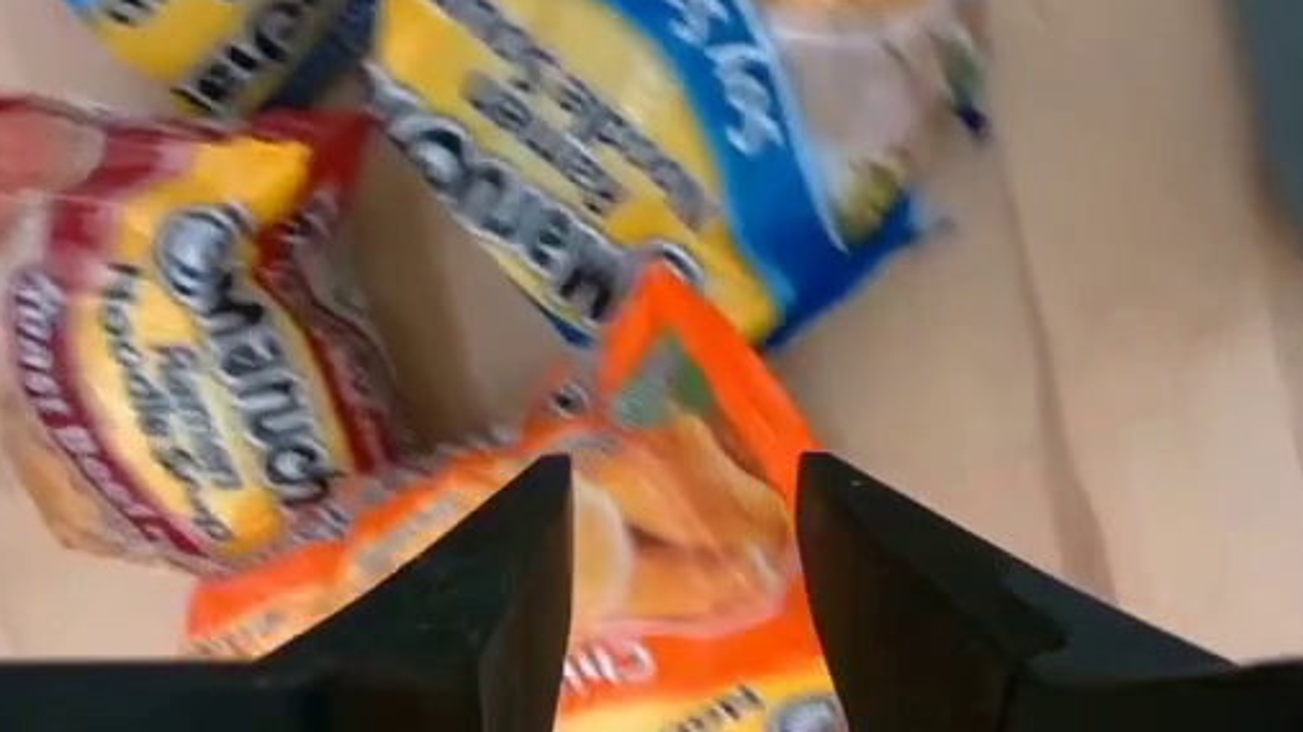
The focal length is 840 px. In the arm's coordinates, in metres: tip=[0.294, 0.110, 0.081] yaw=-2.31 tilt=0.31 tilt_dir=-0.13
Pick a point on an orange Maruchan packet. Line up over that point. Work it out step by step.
Orange Maruchan packet: at (648, 556)
Spot straight below the gripper: (714, 429)
Error right in the image ≈ -0.011 m
Error up in the image ≈ -0.022 m
Image right, in the arm's axes = (cos(yaw), sin(yaw)) = (cos(-2.31), sin(-2.31)) = (-0.674, -0.739)
Image up, in the arm's axes = (-sin(yaw), cos(yaw)) = (0.739, -0.674)
Move = error right × image right + error up × image up = -0.011 × (-0.674, -0.739) + (-0.022) × (0.739, -0.674) = (-0.009, 0.023) m
New position = tip + move = (0.294, 0.110) + (-0.009, 0.023) = (0.285, 0.133) m
Length of the move = √((-0.009)² + 0.023²) = 0.025 m
Lined up already (within 0.02 m)? 0.025 ≥ 0.02, so no
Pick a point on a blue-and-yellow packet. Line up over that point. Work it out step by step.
Blue-and-yellow packet: at (648, 145)
Spot straight below the gripper: (714, 429)
Error right in the image ≈ -0.013 m
Error up in the image ≈ 0.048 m
Image right, in the arm's axes = (cos(yaw), sin(yaw)) = (cos(-2.31), sin(-2.31)) = (-0.674, -0.739)
Image up, in the arm's axes = (-sin(yaw), cos(yaw)) = (0.739, -0.674)
Move = error right × image right + error up × image up = -0.013 × (-0.674, -0.739) + 0.048 × (0.739, -0.674) = (0.044, -0.023) m
New position = tip + move = (0.294, 0.110) + (0.044, -0.023) = (0.338, 0.087) m
Length of the move = √(0.044² + (-0.023)²) = 0.050 m
Lined up already (within 0.02 m)? 0.050 ≥ 0.02, so no
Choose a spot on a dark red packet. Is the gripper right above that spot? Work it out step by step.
Dark red packet: at (160, 324)
Spot straight below the gripper: (714, 429)
Error right in the image ≈ -0.102 m
Error up in the image ≈ 0.017 m
Image right, in the arm's axes = (cos(yaw), sin(yaw)) = (cos(-2.31), sin(-2.31)) = (-0.674, -0.739)
Image up, in the arm's axes = (-sin(yaw), cos(yaw)) = (0.739, -0.674)
Move = error right × image right + error up × image up = -0.102 × (-0.674, -0.739) + 0.017 × (0.739, -0.674) = (0.081, 0.064) m
New position = tip + move = (0.294, 0.110) + (0.081, 0.064) = (0.375, 0.174) m
Length of the move = √(0.081² + 0.064²) = 0.103 m
Lined up (within 0.02 m)? 0.103 ≥ 0.02, so no
